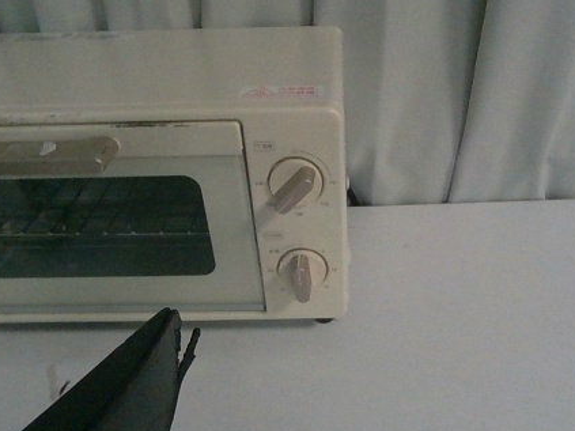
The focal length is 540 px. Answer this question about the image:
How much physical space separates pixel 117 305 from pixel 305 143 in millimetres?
206

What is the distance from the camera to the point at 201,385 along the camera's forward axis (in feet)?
1.368

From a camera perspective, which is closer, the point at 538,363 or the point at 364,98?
the point at 538,363

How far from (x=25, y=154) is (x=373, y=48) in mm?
302

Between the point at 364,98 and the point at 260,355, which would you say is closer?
the point at 260,355

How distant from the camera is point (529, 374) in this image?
39.9 cm

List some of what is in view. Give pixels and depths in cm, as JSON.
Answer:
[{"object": "oven", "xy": [117, 171], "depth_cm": 36.5}]

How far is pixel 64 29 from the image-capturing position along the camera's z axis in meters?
0.516

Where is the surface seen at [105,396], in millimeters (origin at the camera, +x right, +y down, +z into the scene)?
(-25, 25, 79)

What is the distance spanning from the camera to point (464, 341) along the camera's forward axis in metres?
0.430

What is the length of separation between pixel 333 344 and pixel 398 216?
0.192 meters

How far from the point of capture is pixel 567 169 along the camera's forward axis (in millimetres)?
559

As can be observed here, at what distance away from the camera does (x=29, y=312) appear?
0.447 meters

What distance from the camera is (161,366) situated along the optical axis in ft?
0.303

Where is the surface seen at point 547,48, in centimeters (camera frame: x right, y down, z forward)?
(23.8, -15.3, 47.0)

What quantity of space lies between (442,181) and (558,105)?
0.140 meters

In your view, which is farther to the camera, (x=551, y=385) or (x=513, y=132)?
(x=513, y=132)

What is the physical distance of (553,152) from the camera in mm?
545
